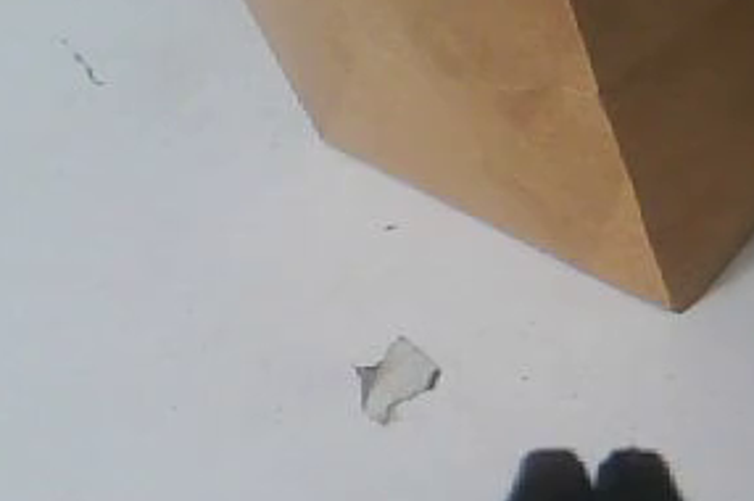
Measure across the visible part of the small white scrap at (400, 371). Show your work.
True span ≈ 2.0 cm
Opposite edges: (359, 403), (424, 354)
Apparent span = √((424 - 359)² + (403 - 354)²) = 81 px
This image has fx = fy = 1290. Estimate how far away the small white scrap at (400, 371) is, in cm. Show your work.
Depth = focal length · true span / apparent span = 1290 · 2.0 / 81 = 31.9 cm
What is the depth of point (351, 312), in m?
0.35
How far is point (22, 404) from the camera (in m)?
0.35
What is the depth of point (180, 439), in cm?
32.7
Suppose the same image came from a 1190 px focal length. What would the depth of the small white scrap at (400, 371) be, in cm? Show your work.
Depth = focal length · true span / apparent span = 1190 · 2.0 / 81 = 29.4 cm
